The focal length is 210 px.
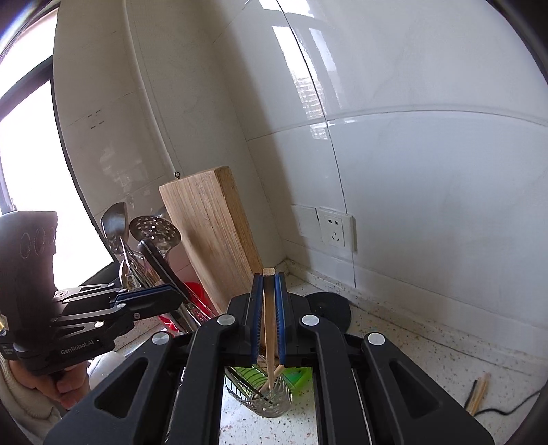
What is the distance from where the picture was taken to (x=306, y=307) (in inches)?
3.49

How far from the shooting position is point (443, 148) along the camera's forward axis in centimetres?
17.6

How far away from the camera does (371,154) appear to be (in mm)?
267

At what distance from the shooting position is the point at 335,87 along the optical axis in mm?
245

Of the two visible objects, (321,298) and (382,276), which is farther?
(321,298)

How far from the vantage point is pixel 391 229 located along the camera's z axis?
11.97 inches

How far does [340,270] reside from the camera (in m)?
0.472

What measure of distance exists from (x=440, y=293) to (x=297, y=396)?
321 millimetres

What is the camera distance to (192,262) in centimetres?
38.7

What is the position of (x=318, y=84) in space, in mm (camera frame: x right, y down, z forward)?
(72, -221, 261)

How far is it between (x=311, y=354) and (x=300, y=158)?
0.368 metres

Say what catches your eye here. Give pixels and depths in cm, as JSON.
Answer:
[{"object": "wooden chopstick", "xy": [270, 325], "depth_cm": 13.1}, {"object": "wall socket", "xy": [337, 228], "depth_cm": 39.8}]

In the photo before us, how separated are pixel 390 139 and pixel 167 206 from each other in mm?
366

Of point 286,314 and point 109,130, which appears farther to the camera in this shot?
point 109,130

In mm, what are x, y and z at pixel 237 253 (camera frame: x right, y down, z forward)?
(-35, 26, 221)

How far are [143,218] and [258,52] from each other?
0.362 m

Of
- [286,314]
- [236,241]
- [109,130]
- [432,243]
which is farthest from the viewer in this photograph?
[109,130]

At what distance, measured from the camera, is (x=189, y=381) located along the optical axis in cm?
4.5
